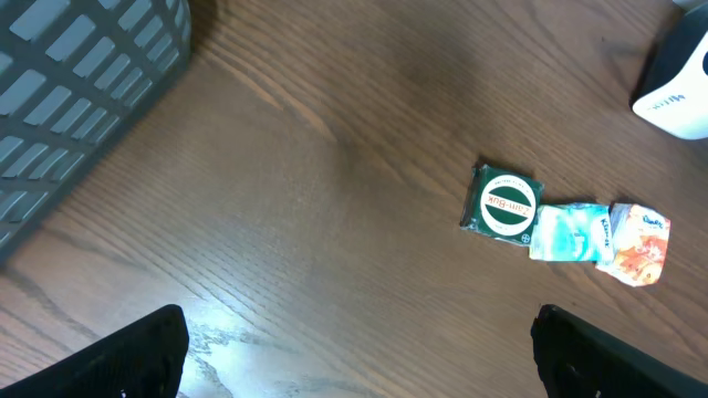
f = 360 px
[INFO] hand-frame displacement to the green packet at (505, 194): 137 mm to the right, 69 mm down, 229 mm forward
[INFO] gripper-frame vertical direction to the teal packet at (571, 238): down
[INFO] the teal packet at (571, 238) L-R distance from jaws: 200 mm to the right
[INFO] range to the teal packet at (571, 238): 332 mm
